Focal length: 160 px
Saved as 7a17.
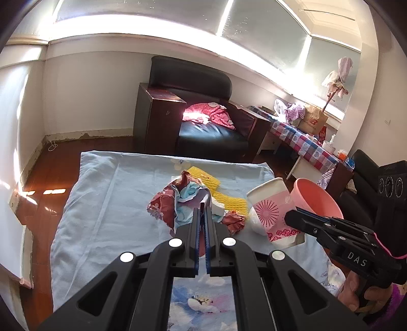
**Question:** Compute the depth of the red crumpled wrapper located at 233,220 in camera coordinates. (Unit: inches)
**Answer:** 10.0 in

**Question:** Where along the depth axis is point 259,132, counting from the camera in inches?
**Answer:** 43.1 in

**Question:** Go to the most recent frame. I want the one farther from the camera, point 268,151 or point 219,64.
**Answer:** point 268,151

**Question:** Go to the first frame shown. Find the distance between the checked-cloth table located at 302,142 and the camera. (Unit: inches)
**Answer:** 52.8 in

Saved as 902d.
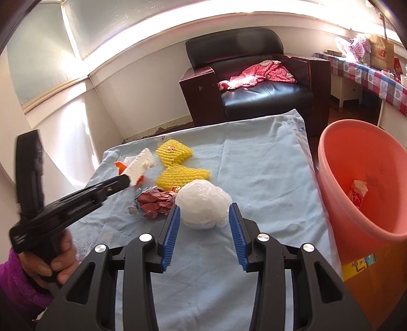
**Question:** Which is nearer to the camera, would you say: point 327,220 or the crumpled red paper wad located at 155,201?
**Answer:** point 327,220

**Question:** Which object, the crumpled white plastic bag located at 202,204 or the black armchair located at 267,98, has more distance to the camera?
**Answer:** the black armchair

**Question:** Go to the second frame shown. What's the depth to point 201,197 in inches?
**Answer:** 6.3 in

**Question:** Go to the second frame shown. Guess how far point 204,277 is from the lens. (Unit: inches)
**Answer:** 5.4 in

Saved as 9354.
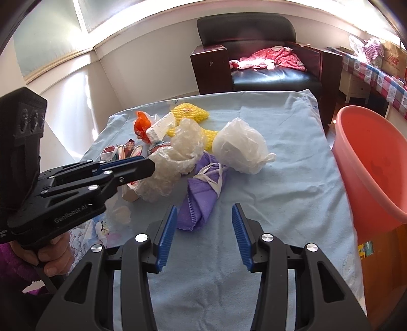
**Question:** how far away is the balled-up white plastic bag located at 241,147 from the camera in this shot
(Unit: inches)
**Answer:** 6.1 in

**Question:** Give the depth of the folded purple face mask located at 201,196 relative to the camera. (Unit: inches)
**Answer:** 6.0 in

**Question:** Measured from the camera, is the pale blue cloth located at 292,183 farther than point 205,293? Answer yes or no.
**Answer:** yes

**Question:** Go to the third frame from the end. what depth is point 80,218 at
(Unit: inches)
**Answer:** 7.3 in

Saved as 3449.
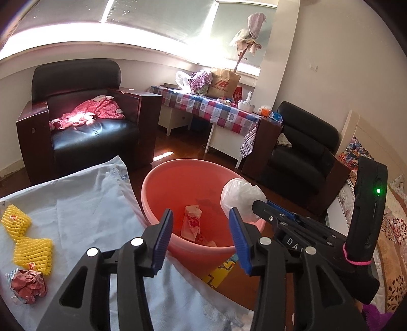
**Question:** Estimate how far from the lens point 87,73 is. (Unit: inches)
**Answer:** 30.0 in

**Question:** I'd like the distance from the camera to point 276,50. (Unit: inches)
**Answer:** 49.1 in

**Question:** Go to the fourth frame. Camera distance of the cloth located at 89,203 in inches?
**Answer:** 8.6 in

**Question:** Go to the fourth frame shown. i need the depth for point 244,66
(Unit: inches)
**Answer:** 62.5 in

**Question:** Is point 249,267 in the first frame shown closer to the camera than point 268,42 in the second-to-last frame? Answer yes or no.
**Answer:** yes

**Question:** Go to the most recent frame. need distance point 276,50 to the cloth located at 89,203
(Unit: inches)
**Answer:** 81.7 in

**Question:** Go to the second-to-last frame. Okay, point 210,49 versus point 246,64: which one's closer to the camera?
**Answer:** point 210,49

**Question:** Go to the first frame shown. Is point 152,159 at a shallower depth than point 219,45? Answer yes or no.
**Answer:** yes

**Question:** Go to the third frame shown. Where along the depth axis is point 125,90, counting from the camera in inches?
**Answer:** 53.9 in

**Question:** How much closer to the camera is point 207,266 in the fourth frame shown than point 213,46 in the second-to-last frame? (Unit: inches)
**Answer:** 22.6 in

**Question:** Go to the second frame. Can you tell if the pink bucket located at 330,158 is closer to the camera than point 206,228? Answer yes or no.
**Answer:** no

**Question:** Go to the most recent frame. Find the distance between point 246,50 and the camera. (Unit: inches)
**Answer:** 53.4 in

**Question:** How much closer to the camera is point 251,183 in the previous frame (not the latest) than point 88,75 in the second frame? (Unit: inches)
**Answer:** 33.4 in

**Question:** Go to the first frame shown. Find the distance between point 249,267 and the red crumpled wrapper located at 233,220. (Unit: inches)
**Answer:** 7.9 in

